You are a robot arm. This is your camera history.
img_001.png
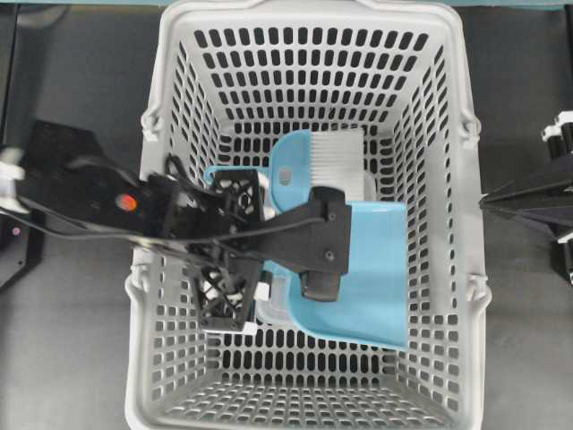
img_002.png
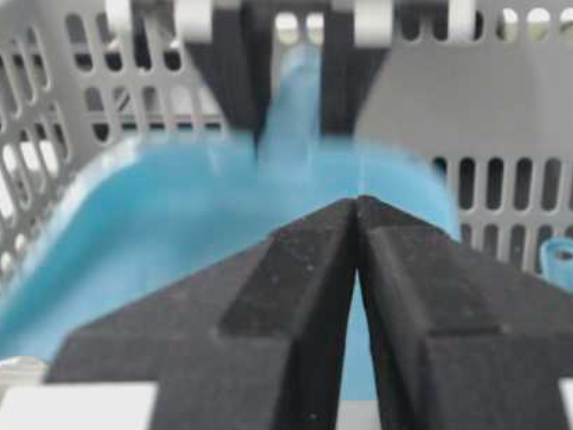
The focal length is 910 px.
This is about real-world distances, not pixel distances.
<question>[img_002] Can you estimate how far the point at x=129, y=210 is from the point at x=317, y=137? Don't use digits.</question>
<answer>Seventy-two millimetres.</answer>
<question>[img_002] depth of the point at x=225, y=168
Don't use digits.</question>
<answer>Three hundred twenty-three millimetres.</answer>
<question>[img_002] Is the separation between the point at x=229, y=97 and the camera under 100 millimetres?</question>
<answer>No.</answer>
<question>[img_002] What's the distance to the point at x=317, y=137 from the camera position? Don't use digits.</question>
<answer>Three hundred twenty-two millimetres.</answer>
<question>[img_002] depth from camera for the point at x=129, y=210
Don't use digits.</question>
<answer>Three hundred twenty-nine millimetres.</answer>
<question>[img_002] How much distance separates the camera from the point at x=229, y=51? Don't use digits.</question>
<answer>Three hundred four millimetres.</answer>
